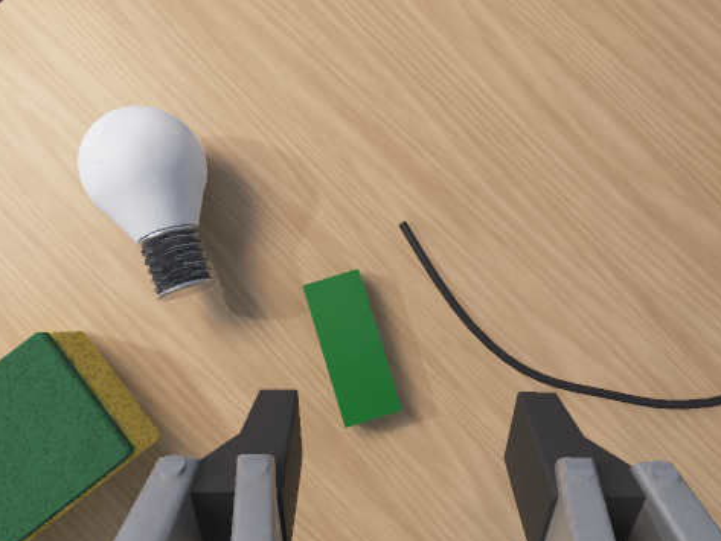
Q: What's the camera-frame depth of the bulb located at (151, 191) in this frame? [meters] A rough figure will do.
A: I'd say 0.22m.
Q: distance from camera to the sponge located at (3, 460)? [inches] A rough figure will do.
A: 8in, roughly.
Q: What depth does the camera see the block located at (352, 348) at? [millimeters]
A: It's 241mm away.
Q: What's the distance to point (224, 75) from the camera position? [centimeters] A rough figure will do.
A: Looks like 27cm.
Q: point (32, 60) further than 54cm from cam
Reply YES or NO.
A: NO
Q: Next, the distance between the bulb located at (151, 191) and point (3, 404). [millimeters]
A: Approximately 104mm.
